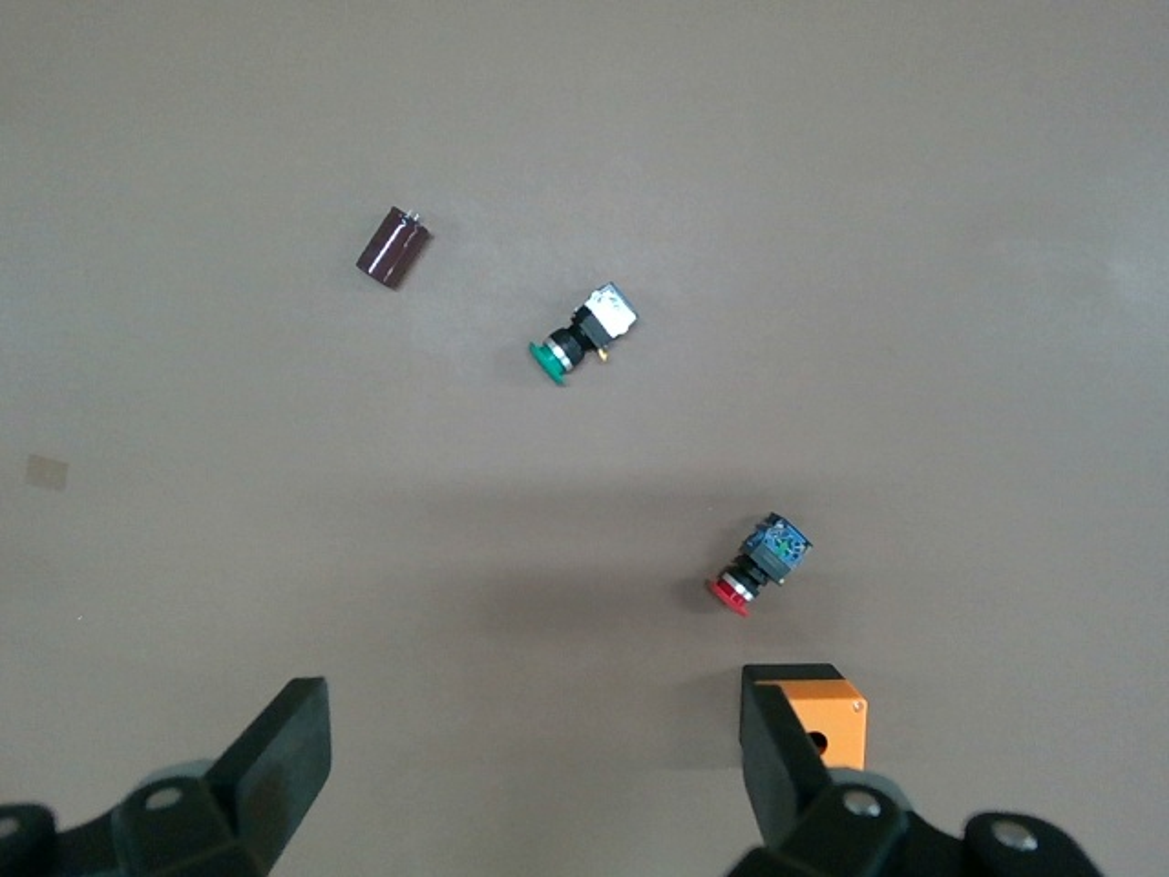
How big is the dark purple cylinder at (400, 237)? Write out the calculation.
True size ≈ 5.5 cm
Opposite edges: (373, 278), (416, 214)
Size in the image = √((416 - 373)² + (278 - 214)²) = 77 px
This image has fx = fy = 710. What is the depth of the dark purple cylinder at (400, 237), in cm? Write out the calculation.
Distance from the camera = focal length · true size / size in the image = 710 · 5.5 / 77 = 50.7 cm
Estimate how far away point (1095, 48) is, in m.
0.530
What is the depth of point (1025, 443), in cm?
56.2
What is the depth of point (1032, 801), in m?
0.595
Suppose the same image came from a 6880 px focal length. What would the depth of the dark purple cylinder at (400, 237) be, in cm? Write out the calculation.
Distance from the camera = focal length · true size / size in the image = 6880 · 5.5 / 77 = 491.4 cm
